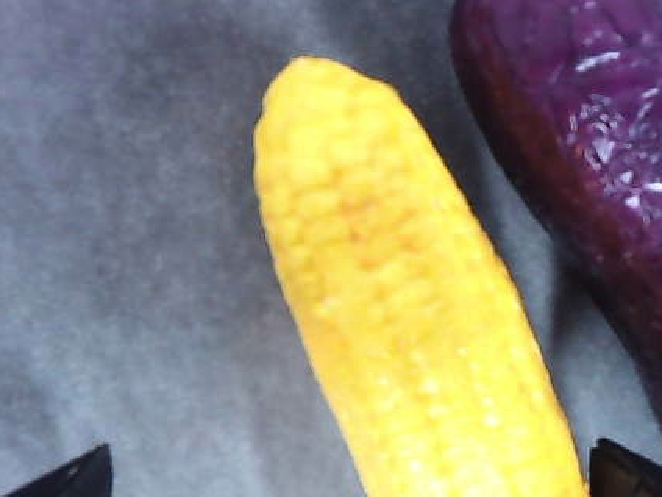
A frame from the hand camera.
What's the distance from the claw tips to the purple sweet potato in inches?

Approx. 2.7 in.

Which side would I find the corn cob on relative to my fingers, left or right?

Right.

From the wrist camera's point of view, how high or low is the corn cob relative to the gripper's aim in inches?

Up by 0.9 in.

